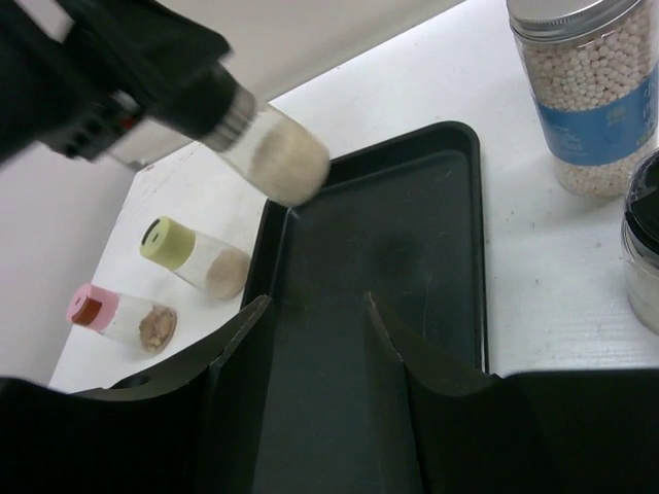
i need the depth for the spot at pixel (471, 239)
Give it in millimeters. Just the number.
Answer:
315
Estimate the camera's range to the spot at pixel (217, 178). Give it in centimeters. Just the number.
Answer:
60.7
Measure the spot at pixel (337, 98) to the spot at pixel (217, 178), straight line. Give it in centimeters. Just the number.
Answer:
21.8
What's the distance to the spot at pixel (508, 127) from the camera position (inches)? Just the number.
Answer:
13.5
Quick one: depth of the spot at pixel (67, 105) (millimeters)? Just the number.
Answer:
193
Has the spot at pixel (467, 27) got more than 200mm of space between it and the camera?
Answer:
yes
